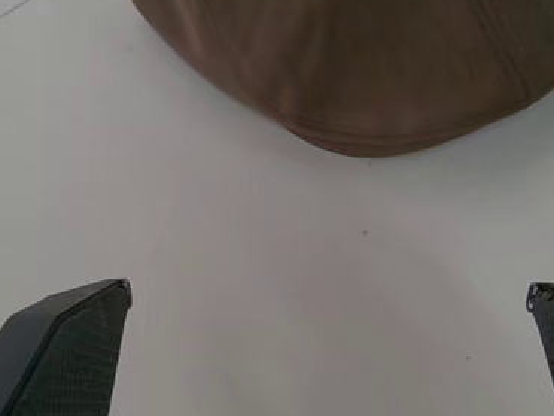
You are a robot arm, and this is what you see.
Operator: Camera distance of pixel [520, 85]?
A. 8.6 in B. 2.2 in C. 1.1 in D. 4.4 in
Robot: A.
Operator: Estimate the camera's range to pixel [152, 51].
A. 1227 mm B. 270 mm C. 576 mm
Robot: B.
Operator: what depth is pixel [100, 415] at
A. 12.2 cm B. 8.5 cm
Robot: B.
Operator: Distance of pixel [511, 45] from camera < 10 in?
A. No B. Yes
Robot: B.
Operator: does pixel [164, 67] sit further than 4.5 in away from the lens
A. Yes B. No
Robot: A.
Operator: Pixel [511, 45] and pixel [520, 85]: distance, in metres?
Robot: 0.015 m
